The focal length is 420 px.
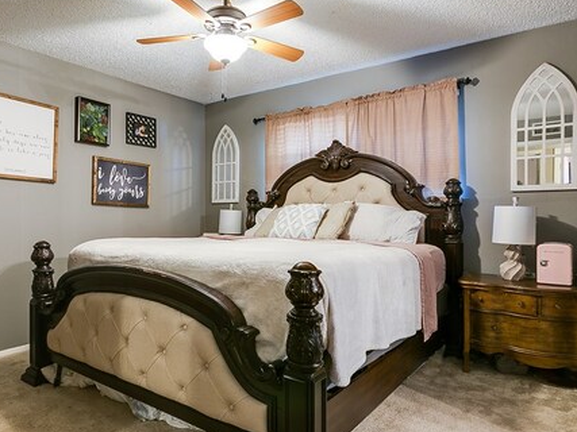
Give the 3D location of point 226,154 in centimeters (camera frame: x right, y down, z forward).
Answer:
(-78, -76, 510)

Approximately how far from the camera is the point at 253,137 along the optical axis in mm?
4910

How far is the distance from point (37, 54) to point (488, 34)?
3.79m

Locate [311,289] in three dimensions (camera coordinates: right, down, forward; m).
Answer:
(0.08, 0.27, 1.55)

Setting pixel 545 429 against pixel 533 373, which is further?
pixel 533 373

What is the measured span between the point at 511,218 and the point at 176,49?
2.95 metres

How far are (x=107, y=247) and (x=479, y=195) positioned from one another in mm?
2931

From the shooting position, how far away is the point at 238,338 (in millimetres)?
1697

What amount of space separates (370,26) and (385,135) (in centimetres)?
107

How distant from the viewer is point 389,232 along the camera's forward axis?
3.42 metres

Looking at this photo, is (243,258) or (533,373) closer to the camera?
(243,258)

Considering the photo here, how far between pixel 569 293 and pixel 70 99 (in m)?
4.21

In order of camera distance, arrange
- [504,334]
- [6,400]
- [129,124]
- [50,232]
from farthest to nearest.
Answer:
1. [129,124]
2. [50,232]
3. [504,334]
4. [6,400]

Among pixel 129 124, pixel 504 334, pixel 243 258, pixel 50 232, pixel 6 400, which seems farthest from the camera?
pixel 129 124

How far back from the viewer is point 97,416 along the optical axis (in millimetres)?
2204

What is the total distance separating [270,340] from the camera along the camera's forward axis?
67.9 inches

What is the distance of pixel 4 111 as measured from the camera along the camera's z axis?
325 centimetres

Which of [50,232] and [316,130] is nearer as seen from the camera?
[50,232]

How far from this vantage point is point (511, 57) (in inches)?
137

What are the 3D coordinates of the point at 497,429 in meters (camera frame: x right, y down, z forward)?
(1.06, 1.10, 2.27)

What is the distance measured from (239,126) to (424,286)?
3.07 metres

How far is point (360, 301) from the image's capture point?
199cm

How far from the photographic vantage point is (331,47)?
362 centimetres
